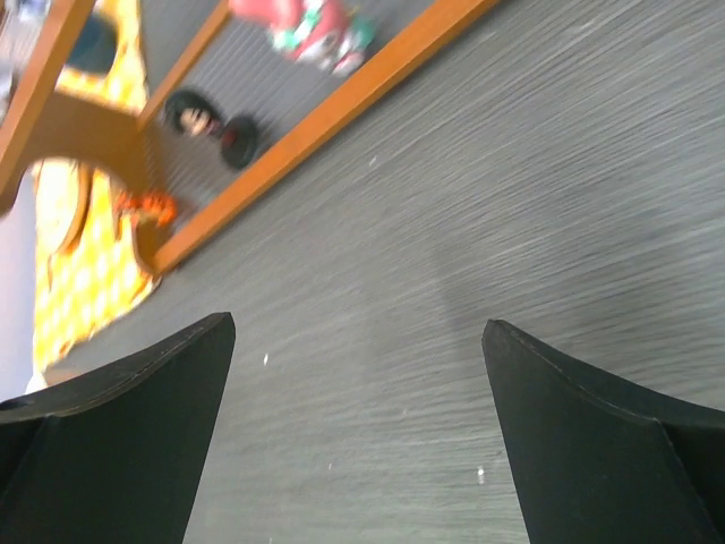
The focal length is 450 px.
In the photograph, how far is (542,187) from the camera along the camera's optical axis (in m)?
0.215

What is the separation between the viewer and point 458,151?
9.65 inches

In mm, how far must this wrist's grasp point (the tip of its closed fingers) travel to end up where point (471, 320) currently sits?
105

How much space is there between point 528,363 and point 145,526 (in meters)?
0.092

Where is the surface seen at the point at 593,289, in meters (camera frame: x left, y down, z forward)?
(-0.102, 0.008, 0.198)

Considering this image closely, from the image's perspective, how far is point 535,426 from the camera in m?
0.102

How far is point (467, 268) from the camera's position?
238 millimetres

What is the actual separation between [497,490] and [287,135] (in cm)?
25.0

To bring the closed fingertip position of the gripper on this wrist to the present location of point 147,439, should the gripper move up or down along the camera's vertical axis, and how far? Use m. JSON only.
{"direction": "down", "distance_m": 0.017}

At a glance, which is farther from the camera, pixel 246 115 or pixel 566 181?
pixel 246 115

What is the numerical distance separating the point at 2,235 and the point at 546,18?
93.3 centimetres

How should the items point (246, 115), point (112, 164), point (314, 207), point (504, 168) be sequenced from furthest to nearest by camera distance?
point (112, 164) > point (246, 115) > point (314, 207) > point (504, 168)

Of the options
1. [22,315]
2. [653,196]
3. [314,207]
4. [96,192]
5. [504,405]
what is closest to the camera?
[504,405]

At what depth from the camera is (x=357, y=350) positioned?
286mm

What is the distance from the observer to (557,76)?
8.34 inches

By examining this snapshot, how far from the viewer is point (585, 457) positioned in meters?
0.080

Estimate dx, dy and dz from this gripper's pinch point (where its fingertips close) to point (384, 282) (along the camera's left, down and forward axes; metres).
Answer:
(-0.015, -0.011, 0.125)

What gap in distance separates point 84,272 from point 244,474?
40.0cm

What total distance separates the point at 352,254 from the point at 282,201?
86 millimetres

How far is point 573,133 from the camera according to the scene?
0.206 meters

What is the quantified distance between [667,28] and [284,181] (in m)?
0.247

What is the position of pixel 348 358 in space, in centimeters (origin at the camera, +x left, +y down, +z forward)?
(1.0, 5.7, 29.1)

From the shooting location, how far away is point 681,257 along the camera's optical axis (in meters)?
0.177

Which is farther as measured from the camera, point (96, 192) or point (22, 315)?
point (22, 315)

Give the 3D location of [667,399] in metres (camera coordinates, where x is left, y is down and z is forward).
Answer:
(-0.054, 0.023, 0.077)

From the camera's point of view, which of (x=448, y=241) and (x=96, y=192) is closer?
(x=448, y=241)

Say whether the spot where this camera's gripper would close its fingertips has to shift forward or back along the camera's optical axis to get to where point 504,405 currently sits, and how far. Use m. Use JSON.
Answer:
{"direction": "back", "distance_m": 0.024}
